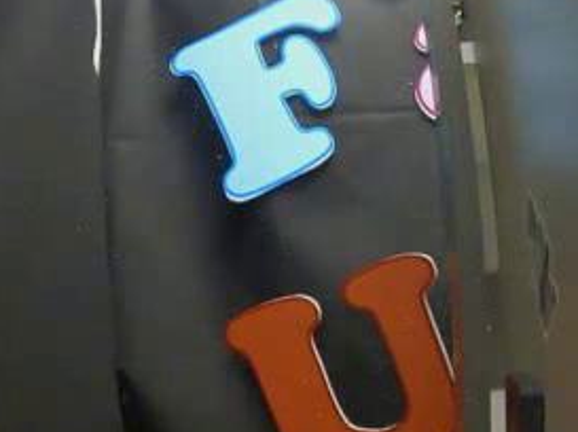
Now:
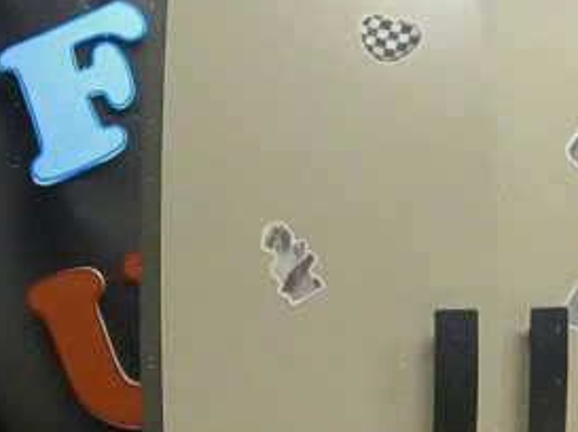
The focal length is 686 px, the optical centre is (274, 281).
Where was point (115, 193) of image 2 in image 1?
[325, 207]
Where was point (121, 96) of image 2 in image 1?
[322, 94]
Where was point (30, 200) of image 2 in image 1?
[224, 220]
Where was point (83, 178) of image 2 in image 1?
[286, 191]
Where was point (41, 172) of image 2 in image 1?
[235, 187]
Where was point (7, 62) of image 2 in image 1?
[182, 64]
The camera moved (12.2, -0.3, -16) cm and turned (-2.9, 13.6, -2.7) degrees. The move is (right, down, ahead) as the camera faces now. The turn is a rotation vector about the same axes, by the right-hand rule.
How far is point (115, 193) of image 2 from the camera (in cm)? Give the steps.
Same point in image 1: (325, 207)
Lens distortion: too large to triangulate
Estimated depth ≈ 114.1 cm
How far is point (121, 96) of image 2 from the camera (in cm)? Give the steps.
Same point in image 1: (322, 94)
Lens distortion: too large to triangulate
Estimated depth ≈ 113.9 cm
